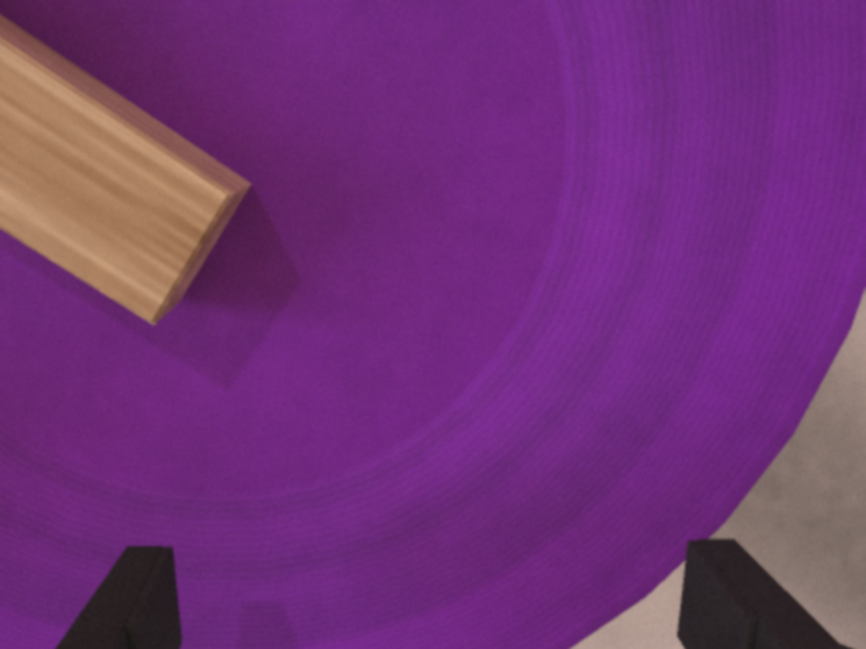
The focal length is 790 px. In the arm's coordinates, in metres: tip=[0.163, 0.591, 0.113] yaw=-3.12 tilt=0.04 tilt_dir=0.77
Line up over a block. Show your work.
Block: at (42, 149)
Where the gripper would land: (423, 508)
Offset right in the picture ≈ -0.070 m
Offset up in the picture ≈ 0.082 m
Picture right, in the arm's axes = (cos(yaw), sin(yaw)) = (cos(-3.12), sin(-3.12)) = (-1.000, -0.022)
Picture up, in the arm's axes = (-sin(yaw), cos(yaw)) = (0.022, -1.000)
Move = offset right × picture right + offset up × picture up = -0.070 × (-1.000, -0.022) + 0.082 × (0.022, -1.000) = (0.072, -0.080) m
New position = tip + move = (0.163, 0.591) + (0.072, -0.080) = (0.235, 0.511) m
Length of the move = √(0.072² + (-0.080)²) = 0.108 m
Already lined up (within 0.02 m)? 0.108 ≥ 0.02, so no
